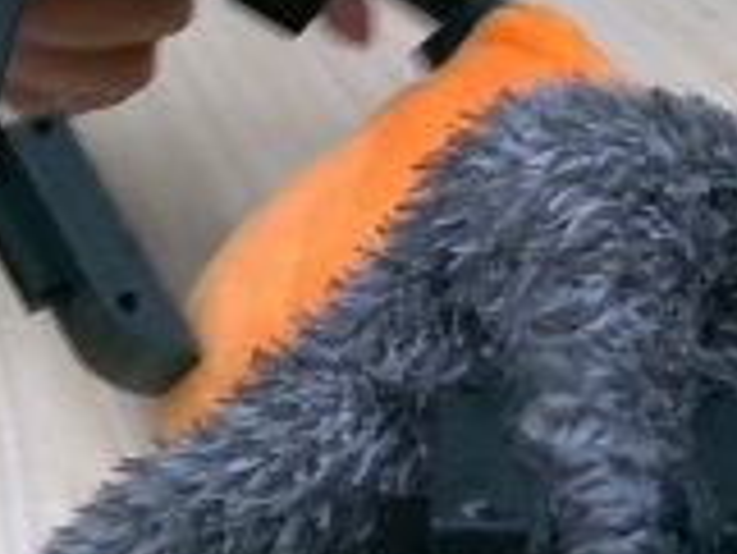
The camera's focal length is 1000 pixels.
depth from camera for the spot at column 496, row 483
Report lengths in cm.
7.6 centimeters.
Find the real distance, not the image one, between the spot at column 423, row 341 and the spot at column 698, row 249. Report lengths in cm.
2.6 centimeters.
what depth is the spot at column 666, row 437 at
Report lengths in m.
0.079 meters.
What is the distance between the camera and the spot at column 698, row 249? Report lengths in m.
0.088 meters.
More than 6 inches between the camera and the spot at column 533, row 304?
No.
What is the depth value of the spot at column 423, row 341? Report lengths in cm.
9.3 centimeters.
